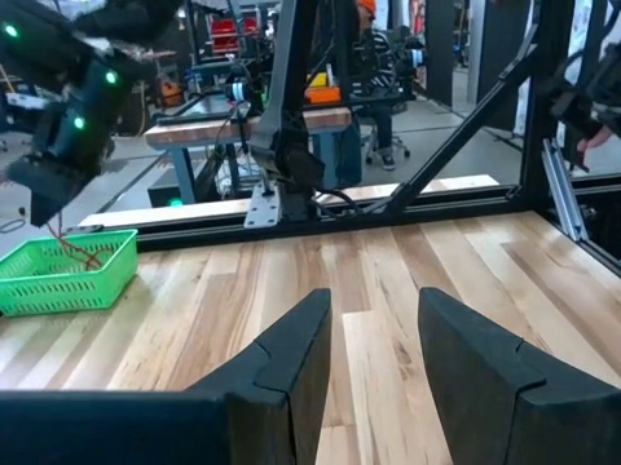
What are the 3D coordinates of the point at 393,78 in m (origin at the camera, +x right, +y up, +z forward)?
(0.336, 0.620, 1.660)

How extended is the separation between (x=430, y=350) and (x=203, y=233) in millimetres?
577

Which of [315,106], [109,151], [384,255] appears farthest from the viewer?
[315,106]

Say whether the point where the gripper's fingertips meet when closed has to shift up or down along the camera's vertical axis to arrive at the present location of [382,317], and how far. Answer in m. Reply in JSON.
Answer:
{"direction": "down", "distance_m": 0.069}

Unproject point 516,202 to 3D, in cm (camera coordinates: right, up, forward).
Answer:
(31.5, 4.7, 61.6)

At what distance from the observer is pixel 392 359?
0.377 metres

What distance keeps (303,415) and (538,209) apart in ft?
2.136

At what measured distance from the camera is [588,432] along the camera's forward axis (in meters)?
0.043

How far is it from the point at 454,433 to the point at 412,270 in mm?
442

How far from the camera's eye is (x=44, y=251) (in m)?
0.590

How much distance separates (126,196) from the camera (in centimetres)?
362.7

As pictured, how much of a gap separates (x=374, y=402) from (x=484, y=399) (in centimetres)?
29.4

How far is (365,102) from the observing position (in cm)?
171.9

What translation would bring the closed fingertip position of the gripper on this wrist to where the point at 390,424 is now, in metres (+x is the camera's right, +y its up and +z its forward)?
(0.043, -0.128, 0.208)

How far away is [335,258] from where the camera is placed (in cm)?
55.8

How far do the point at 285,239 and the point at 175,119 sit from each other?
1319 mm

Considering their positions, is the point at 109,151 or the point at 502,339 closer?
the point at 502,339

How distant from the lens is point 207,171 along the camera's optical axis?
81.37 inches

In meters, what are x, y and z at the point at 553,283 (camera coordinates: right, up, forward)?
(0.273, -0.057, 0.449)

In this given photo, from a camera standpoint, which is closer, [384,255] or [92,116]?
[92,116]

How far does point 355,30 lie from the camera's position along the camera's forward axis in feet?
7.084

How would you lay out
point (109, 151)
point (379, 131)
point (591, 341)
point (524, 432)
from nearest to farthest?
1. point (524, 432)
2. point (591, 341)
3. point (109, 151)
4. point (379, 131)

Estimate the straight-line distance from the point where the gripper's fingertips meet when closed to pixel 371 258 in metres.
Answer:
0.443

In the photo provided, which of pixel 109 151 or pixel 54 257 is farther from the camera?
pixel 54 257

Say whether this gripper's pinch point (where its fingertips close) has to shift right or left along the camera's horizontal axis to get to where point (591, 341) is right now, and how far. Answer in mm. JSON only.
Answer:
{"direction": "right", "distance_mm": 240}

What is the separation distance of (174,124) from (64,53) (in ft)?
4.407

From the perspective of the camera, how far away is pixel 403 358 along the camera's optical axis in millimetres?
377
